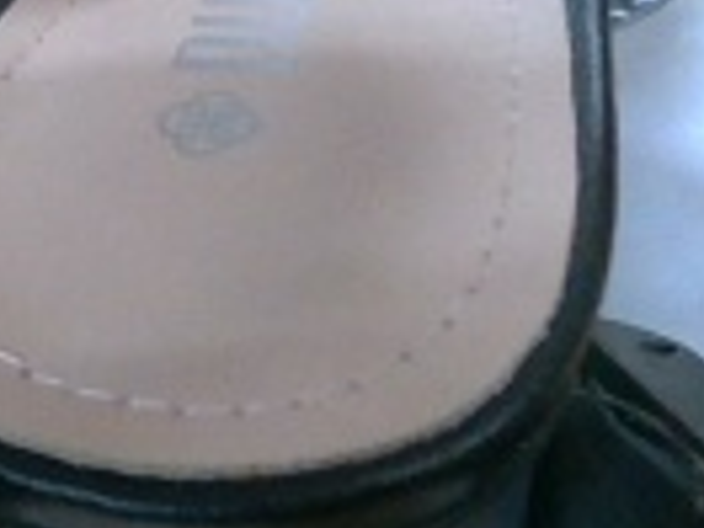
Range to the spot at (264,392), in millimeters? 70mm
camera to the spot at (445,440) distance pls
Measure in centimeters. 6.8cm
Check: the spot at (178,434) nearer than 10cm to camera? Yes
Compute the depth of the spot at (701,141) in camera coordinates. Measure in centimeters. 15.2cm
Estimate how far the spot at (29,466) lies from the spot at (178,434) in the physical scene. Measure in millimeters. 9mm
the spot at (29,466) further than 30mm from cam Yes
